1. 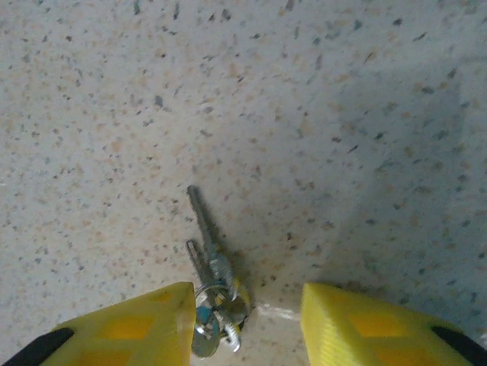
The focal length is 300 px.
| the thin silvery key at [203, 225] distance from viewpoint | 0.102 meters |
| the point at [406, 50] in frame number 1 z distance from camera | 0.070 meters |
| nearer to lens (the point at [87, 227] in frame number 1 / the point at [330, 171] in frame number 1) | the point at [330, 171] in frame number 1 |
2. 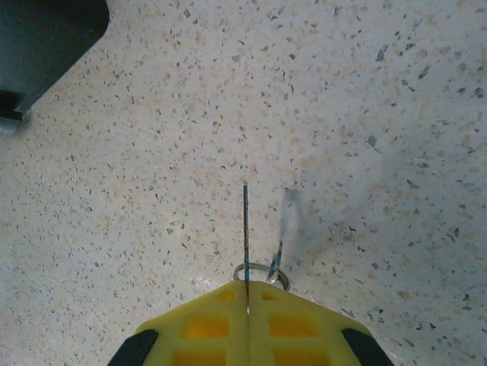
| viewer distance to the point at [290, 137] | 0.127 meters |
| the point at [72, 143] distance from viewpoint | 0.203 meters |
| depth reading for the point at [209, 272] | 0.151 meters |
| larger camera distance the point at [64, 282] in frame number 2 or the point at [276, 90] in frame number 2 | the point at [64, 282] in frame number 2 |
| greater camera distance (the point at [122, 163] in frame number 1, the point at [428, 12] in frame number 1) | the point at [122, 163] in frame number 1 |
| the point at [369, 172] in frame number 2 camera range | 0.113 meters |
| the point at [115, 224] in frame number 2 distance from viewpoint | 0.184 meters |
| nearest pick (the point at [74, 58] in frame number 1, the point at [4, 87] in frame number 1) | the point at [74, 58] in frame number 1 |
